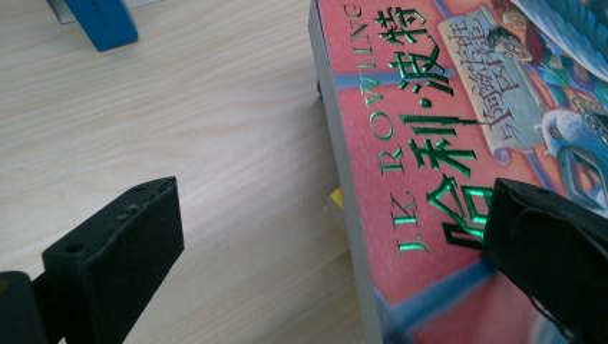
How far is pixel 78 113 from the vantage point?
0.182m

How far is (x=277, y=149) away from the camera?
0.184 meters

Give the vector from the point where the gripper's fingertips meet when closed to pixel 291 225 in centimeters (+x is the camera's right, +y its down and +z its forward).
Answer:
(-1.6, 2.2, 5.1)

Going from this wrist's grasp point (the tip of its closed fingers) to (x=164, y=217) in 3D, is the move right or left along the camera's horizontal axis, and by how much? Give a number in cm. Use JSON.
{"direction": "left", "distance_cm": 4.7}

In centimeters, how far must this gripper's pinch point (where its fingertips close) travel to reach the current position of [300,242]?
5.7

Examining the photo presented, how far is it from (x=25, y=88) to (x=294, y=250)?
7.43 inches

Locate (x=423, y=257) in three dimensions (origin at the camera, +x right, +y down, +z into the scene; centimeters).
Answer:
(3.6, 2.5, 9.1)

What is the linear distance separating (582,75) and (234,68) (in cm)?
18.7

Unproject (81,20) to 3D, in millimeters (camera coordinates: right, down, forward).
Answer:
(-133, -91, 185)

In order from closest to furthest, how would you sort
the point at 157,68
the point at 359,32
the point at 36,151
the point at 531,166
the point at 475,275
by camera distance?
1. the point at 475,275
2. the point at 531,166
3. the point at 359,32
4. the point at 36,151
5. the point at 157,68

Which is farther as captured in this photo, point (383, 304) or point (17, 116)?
point (17, 116)

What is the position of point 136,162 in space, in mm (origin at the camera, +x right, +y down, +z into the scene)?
(-91, -5, 171)

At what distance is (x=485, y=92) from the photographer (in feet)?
0.405

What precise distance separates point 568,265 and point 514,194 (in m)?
0.018

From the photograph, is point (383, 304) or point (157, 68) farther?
point (157, 68)

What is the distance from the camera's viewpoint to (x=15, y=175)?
0.160 metres

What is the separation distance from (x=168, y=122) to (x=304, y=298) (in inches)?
4.99

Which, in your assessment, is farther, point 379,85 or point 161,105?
point 161,105

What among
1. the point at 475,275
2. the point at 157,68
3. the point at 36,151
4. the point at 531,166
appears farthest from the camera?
the point at 157,68

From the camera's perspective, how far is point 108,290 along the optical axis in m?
0.061

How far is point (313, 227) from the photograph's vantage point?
16.4 cm

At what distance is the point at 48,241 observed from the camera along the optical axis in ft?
0.482

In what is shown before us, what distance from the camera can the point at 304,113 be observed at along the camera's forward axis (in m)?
0.199

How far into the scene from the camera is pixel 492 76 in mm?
128

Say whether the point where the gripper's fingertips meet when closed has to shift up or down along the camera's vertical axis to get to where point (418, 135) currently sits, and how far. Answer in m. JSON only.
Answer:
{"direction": "up", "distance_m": 0.019}

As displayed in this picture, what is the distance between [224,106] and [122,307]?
0.484 feet

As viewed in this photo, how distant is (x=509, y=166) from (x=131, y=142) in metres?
0.184
